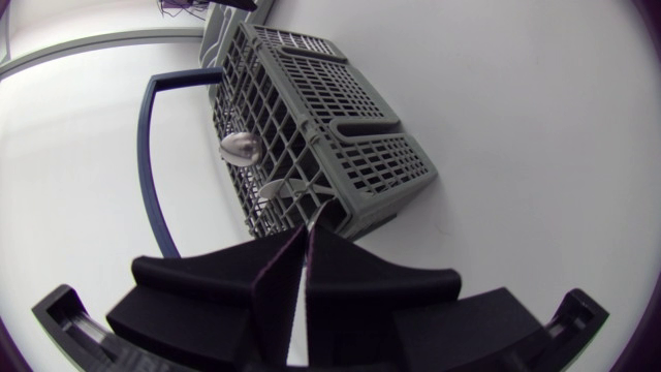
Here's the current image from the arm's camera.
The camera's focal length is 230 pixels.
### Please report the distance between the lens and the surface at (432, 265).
Close to 207 mm.

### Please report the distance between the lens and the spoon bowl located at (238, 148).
Close to 168 mm.

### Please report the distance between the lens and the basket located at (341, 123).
Close to 158 mm.

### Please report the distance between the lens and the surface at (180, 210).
Close to 623 mm.

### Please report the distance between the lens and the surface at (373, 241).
Close to 266 mm.

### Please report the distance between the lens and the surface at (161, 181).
Close to 636 mm.

